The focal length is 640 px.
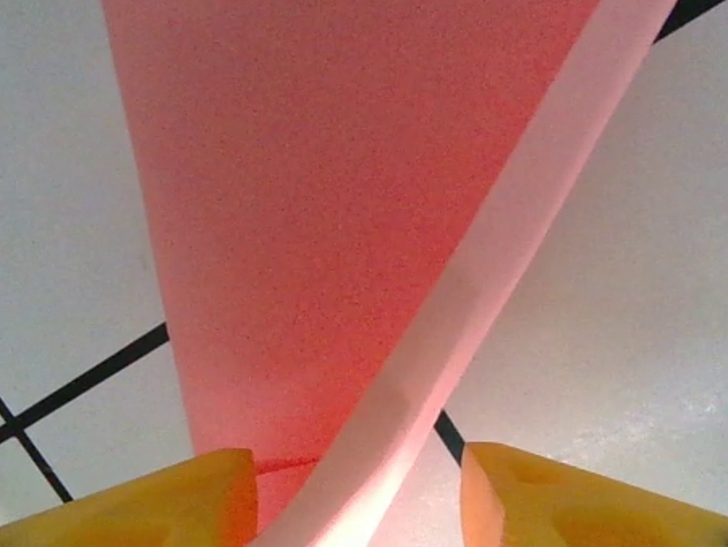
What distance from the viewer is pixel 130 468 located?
15.2 cm

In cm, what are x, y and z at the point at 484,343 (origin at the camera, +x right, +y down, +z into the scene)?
(2.2, 1.3, 11.8)

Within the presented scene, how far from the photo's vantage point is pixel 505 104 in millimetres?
103

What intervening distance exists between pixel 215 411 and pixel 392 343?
1.74 inches

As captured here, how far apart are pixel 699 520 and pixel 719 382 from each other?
0.154 ft

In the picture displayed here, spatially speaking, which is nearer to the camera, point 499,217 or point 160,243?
point 499,217

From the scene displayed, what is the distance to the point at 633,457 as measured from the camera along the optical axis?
0.117 m

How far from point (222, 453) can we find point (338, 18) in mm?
71

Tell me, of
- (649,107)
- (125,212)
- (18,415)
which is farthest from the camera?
(18,415)

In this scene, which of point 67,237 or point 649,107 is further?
point 67,237

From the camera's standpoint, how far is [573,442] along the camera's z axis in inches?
4.69

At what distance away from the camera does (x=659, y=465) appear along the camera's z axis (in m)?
0.116

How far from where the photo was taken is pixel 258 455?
0.454 ft

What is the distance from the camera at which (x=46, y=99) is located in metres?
0.126

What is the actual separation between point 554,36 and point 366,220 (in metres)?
0.044

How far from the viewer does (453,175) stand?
109 millimetres

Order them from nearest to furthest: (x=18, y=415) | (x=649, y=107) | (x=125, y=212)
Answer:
1. (x=649, y=107)
2. (x=125, y=212)
3. (x=18, y=415)

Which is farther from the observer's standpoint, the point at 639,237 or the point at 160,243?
the point at 160,243

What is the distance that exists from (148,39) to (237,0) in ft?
0.065

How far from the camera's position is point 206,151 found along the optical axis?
0.394 feet

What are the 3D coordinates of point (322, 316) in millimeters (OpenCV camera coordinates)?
(-8, 8, 125)

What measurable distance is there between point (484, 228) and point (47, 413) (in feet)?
0.376

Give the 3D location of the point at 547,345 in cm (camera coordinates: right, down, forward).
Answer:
(3.2, 1.3, 11.4)
